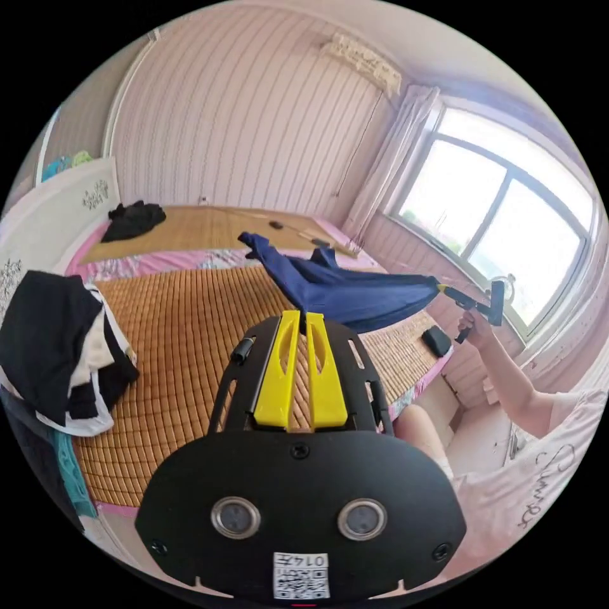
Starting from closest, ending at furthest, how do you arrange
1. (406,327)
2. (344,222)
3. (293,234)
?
(406,327)
(293,234)
(344,222)

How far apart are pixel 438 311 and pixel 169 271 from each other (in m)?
2.12

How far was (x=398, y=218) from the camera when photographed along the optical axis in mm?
1789

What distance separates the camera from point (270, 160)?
122.0cm

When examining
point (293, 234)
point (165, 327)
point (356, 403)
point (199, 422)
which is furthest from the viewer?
point (293, 234)

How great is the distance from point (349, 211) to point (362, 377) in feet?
7.93

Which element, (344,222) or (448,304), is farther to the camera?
(344,222)

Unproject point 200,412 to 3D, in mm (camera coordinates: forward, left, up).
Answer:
(362, 271, -257)

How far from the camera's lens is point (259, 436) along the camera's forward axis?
48 millimetres

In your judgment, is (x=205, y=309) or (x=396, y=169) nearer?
(x=205, y=309)

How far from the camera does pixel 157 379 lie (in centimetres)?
36.4

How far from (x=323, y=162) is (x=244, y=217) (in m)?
1.03

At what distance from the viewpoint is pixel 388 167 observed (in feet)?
4.86

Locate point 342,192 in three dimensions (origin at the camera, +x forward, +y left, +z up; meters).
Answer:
(1.811, -0.422, 1.387)

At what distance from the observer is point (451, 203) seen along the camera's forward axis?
131.6 cm

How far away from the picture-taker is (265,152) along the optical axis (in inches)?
45.00

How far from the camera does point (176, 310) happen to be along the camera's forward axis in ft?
1.74

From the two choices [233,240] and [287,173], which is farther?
[287,173]

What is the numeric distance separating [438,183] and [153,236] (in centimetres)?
265.5

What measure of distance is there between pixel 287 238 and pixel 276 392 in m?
1.23

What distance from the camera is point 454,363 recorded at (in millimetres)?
1373

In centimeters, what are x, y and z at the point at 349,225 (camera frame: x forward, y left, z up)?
(206.2, -53.9, 106.9)

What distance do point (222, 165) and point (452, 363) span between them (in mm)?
2759
